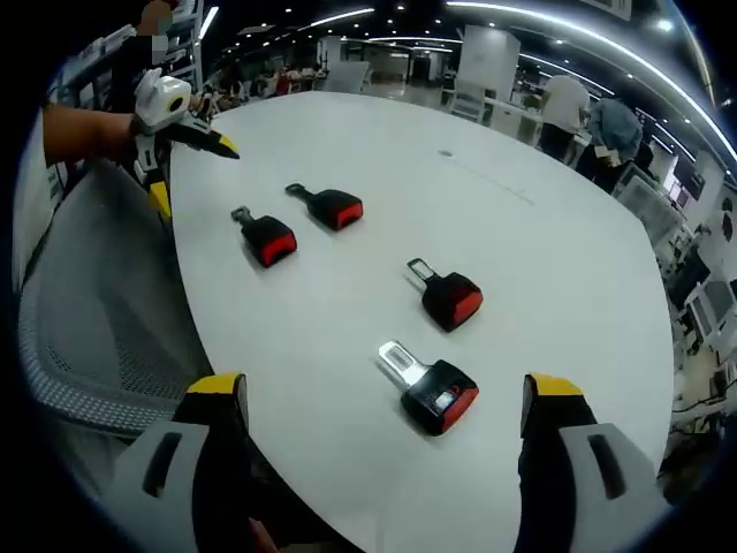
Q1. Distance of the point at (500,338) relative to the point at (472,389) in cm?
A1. 8.7 cm.

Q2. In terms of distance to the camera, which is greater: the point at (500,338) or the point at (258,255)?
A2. The point at (258,255).

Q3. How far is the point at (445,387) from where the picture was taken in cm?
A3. 17.2 cm.

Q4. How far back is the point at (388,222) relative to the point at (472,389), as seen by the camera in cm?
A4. 18.6 cm.

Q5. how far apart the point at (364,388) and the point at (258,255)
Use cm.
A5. 19.4 cm.

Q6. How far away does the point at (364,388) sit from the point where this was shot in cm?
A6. 19.2 cm.

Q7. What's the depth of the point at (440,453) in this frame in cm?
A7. 15.4 cm.

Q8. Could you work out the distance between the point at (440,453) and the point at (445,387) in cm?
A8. 5.9 cm.

